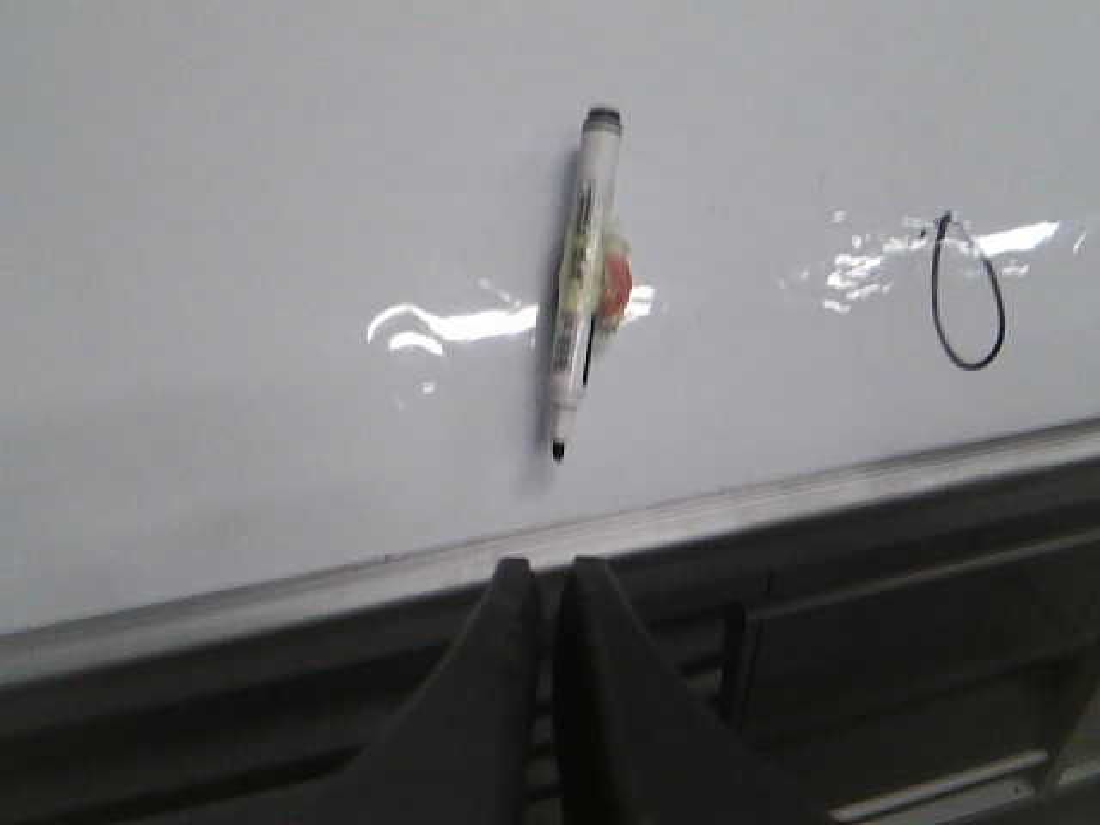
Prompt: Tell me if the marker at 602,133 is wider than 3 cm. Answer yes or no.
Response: no

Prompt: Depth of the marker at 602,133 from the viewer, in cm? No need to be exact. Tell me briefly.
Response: In this image, the depth of the marker at 602,133 is roughly 32 cm.

